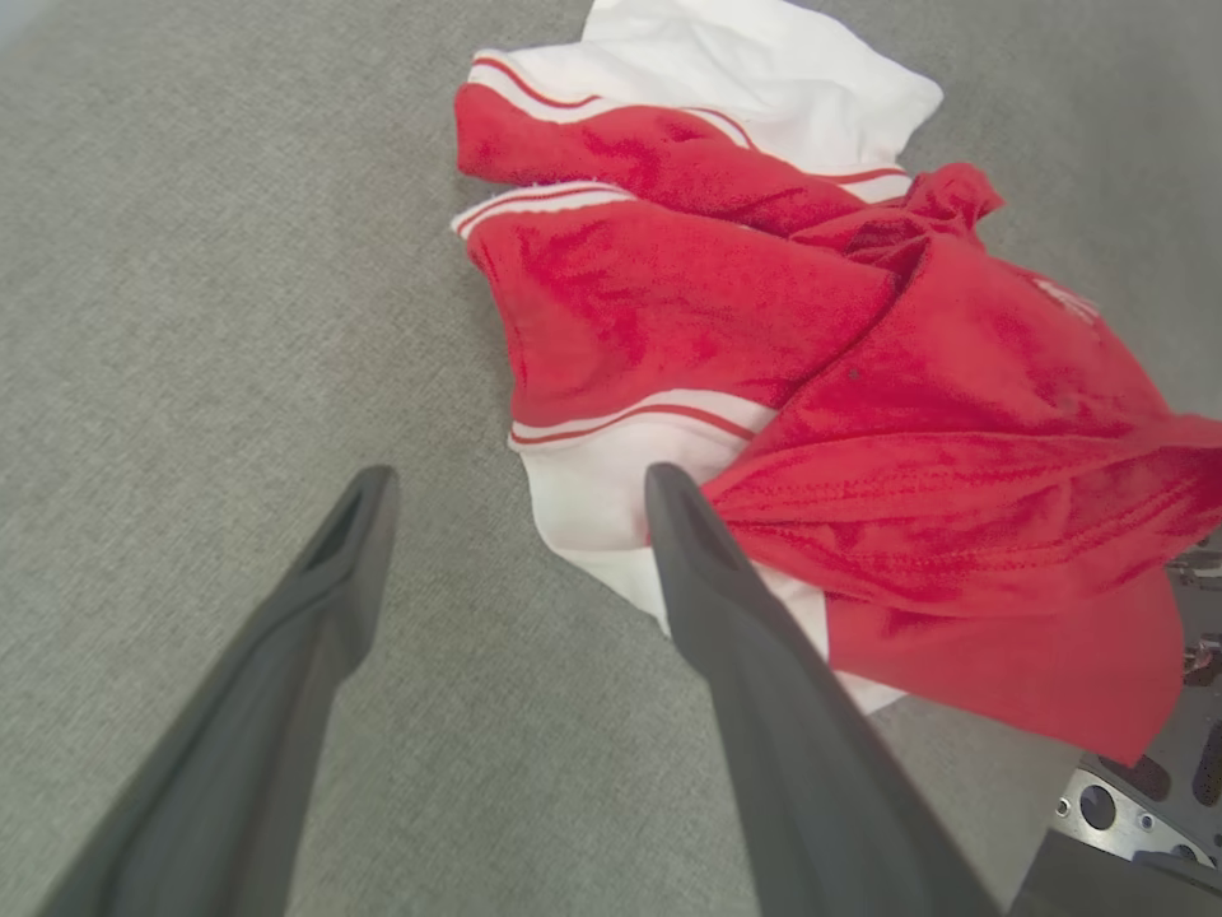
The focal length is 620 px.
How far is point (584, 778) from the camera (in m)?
0.175
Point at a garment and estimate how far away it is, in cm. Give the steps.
Position in the image: (816, 383)
Endpoints: (457, 140), (1171, 594)
Size in the image = √((1171 - 457)² + (594 - 140)²) = 846 px
Real size ≈ 24.5 cm
Depth = focal length · real size / size in the image = 620 · 24.5 / 846 = 18.0 cm
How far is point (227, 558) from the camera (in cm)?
18.2
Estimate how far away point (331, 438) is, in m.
0.192
